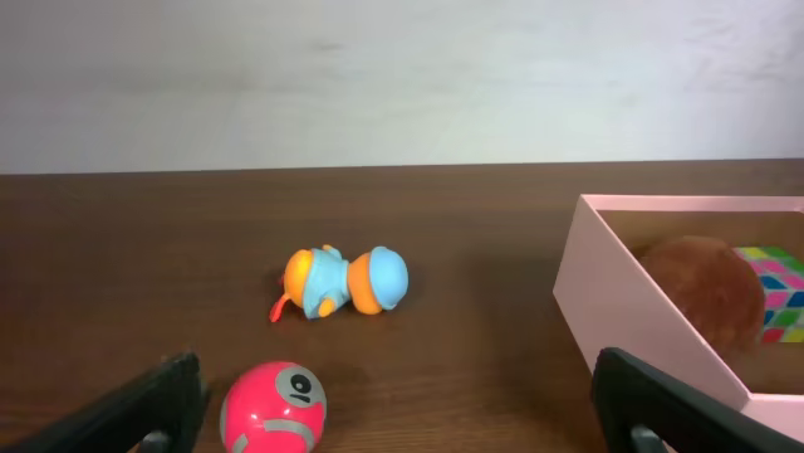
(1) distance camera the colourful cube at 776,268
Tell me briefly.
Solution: 32.3 cm.
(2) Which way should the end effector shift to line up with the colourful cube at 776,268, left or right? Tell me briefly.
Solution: Going by the photo, right.
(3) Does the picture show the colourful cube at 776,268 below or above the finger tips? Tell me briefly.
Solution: In the picture, the colourful cube at 776,268 is above the finger tips.
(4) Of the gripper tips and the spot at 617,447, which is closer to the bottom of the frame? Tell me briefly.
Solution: The spot at 617,447 is closer to the bottom edge than the gripper tips.
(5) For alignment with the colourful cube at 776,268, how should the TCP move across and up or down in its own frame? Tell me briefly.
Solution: Move 30.0 cm to the right and 10.0 cm down.
